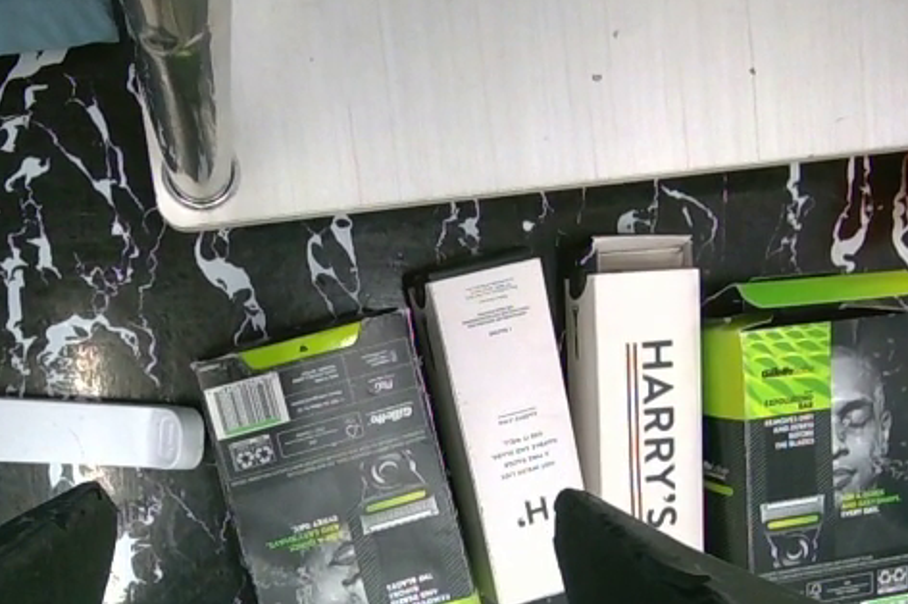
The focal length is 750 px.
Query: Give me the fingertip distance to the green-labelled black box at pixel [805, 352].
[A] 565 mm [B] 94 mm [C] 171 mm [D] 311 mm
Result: [D]
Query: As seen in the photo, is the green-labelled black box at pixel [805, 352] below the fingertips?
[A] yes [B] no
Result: [B]
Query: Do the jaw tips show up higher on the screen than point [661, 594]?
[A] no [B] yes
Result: [B]
